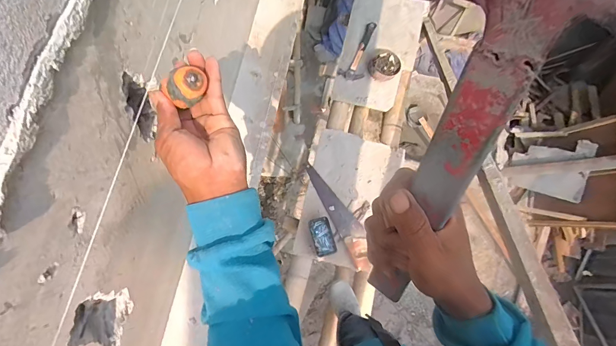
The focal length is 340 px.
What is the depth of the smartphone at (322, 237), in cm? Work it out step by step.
Edges: (317, 218), (326, 256)
Physical span across the view: about 15.1 cm
Span in the image = sqrt((326 - 317)^2 + (256 - 218)^2) = 39 px
Depth = focal length * physical span / span in the image = 340 * 15.1 / 39 = 131.6 cm
